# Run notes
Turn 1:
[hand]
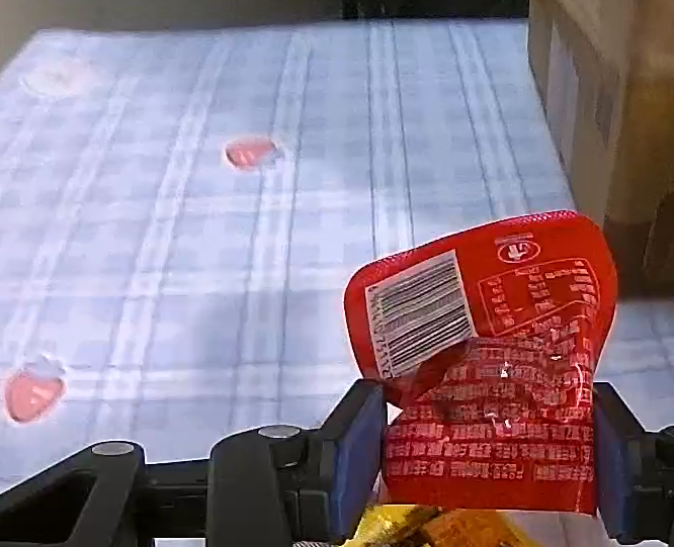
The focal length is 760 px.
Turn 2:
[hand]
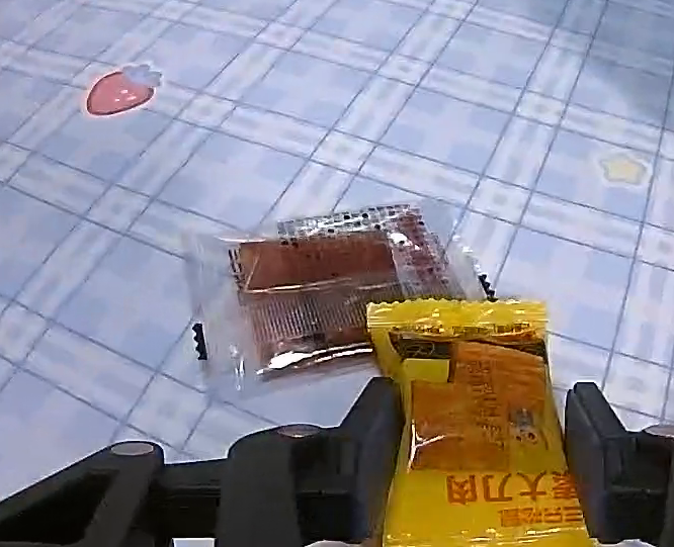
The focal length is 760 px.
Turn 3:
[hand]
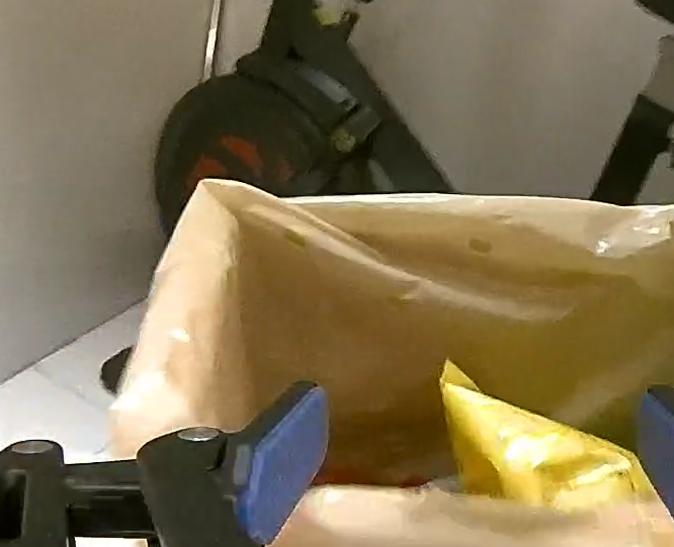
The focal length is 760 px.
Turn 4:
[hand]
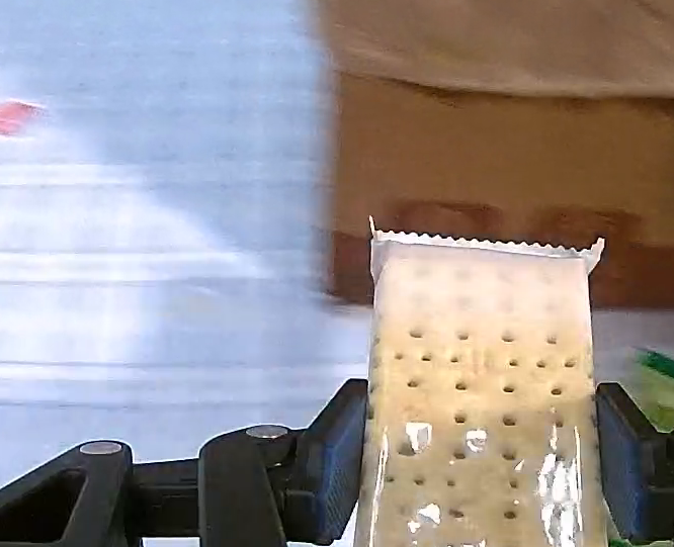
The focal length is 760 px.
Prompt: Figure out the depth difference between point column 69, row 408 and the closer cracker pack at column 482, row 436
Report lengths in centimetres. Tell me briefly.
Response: By about 7.8 centimeters.

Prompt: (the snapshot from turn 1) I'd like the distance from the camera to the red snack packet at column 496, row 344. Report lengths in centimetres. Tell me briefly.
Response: Roughly 14.1 centimeters.

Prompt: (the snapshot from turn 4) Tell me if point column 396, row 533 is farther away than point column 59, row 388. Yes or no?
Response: No.

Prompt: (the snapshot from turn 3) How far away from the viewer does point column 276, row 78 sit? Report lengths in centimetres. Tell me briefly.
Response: The depth is 119.0 centimeters.

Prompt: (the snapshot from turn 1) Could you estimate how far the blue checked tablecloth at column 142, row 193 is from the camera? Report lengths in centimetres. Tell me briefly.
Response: I'd estimate 35.0 centimeters.

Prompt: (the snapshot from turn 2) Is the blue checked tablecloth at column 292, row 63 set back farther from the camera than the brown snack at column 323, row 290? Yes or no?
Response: Yes.

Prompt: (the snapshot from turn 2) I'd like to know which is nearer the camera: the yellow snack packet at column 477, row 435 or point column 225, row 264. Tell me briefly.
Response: The yellow snack packet at column 477, row 435 is nearer.

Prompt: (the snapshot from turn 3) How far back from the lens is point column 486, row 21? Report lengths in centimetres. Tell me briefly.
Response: Somewhere near 124.6 centimeters.

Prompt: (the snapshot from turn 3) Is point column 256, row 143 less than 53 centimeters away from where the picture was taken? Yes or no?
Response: No.

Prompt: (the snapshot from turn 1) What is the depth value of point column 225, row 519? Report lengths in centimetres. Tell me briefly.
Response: Depth: 8.4 centimeters.

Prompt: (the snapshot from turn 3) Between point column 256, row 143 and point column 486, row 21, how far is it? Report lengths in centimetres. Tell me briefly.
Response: Around 44.6 centimeters.

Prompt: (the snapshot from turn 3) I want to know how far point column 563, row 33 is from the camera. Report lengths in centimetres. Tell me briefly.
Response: The depth is 117.8 centimeters.

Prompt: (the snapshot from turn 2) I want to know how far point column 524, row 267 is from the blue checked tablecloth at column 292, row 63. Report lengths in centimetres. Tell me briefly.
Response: Close to 11.9 centimeters.

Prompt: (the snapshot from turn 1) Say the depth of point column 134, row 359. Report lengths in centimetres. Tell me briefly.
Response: Looks like 27.6 centimeters.

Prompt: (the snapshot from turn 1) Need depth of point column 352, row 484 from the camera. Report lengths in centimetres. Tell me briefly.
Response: Somewhere near 11.3 centimeters.

